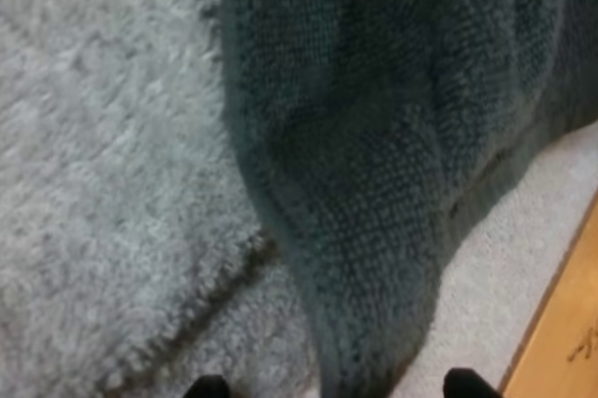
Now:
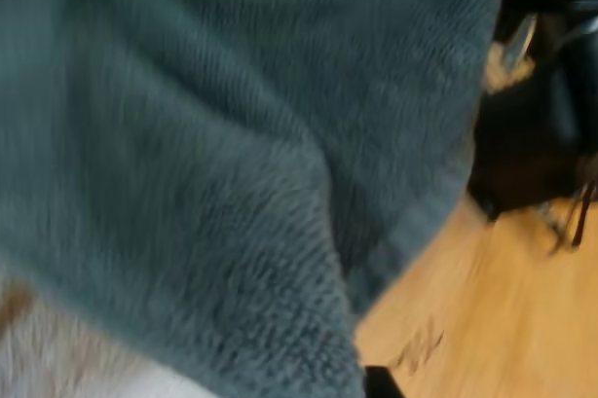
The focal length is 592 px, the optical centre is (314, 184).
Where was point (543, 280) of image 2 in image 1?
out of view
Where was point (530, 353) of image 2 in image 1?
out of view
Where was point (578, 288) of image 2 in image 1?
out of view
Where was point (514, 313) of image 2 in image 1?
out of view
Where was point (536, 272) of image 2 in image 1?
out of view
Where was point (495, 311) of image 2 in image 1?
out of view
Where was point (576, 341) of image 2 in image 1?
out of view
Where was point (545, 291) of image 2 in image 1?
out of view
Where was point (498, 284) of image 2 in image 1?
out of view
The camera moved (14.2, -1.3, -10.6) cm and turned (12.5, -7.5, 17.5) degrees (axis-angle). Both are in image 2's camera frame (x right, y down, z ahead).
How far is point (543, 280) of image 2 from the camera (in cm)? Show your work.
In image 1: out of view, so can't triangulate
Estimated depth ≈ 50.1 cm
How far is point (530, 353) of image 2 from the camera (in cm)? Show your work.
In image 1: out of view, so can't triangulate
Estimated depth ≈ 46.4 cm
